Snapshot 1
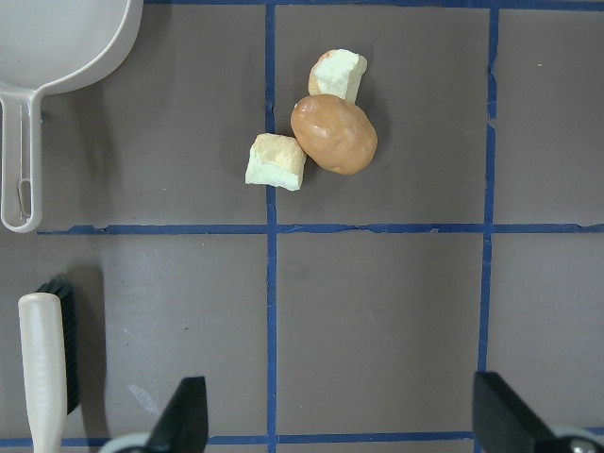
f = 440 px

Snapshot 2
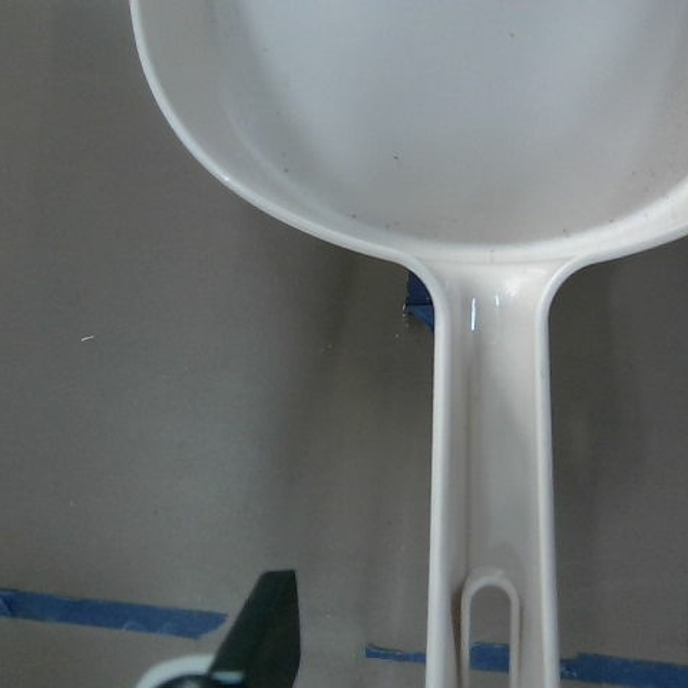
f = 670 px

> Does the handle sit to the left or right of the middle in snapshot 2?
right
